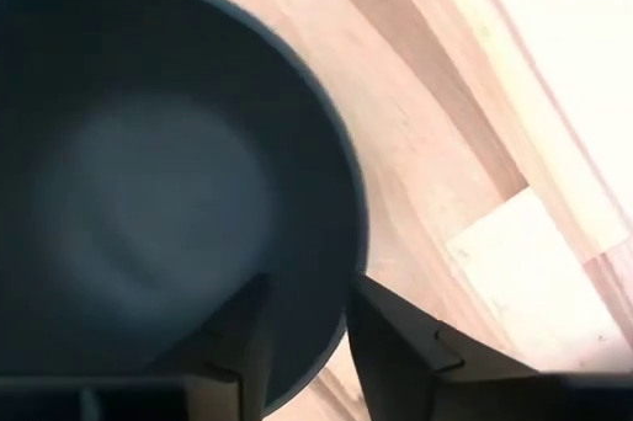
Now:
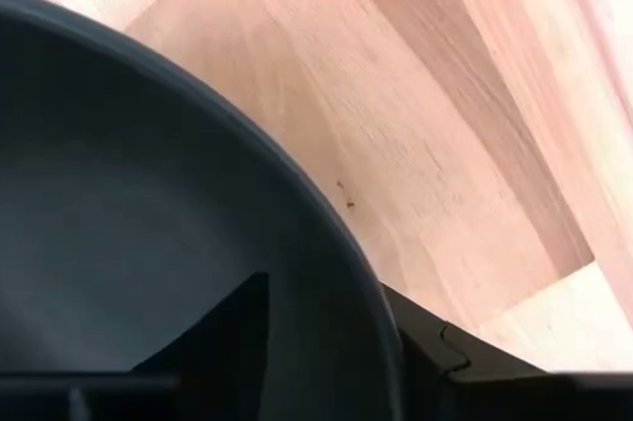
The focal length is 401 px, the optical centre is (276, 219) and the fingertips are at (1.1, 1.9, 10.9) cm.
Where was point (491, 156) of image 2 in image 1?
[443, 108]
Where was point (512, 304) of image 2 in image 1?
[470, 224]
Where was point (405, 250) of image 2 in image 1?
[385, 182]
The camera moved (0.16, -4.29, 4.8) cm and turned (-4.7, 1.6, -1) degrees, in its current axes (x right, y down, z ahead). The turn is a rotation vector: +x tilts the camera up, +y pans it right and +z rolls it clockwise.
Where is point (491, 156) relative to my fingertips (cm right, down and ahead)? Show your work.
Same point in image 1: (443, 108)
Lens distortion: small
Corrected for the turn = (443, 108) rotated by (4.7, -1.6, 1) degrees = (436, 76)
Parallax in y = 76 - 156 = -80 px
Pixels from centre = 76 - 219 = -143 px
Depth = (focal length * move down - pixels from centre * move ahead) / parallax = (401 * (-4.29) - (-143) * 4.8) / (-80) = (-1720.29 - (-686.4)) / (-80) = -1033.89 / (-80) = 12.9 cm
Right of the camera = (x - centre x) * depth / focal length = (491 - 276) * 12.9 / 401 = 6.9 cm
Down from the camera = (y - centre y) * depth / focal length = (156 - 219) * 12.9 / 401 = -2.0 cm
Offset = (right, down, depth) - fingertips = (6.9, -2.0, 12.9) - (1.1, 1.9, 10.9) = (5.8, -3.9, 2.0) cm
Would the fingertips close on that exact spot? no
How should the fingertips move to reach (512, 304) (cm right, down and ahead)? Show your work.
Same point in image 1: (470, 224)
Lens distortion: small
Corrected for the turn = (470, 224) rotated by (4.7, -1.6, 1) degrees = (457, 194)
Parallax in y = 194 - 304 = -110 px
Pixels from centre = 194 - 219 = -25 px
Depth = (focal length * move down - pixels from centre * move ahead) / parallax = (401 * (-4.29) - (-25) * 4.8) / (-110) = (-1720.29 - (-120)) / (-110) = -1600.29 / (-110) = 14.5 cm
Right of the camera ≈ 8.7 cm
Down from the camera ≈ 3.1 cm
Offset = (right, down, depth) - fingertips = (8.7, 3.1, 14.5) - (1.1, 1.9, 10.9) = (7.6, 1.2, 3.6) cm
Would the fingertips close on that exact spot? no
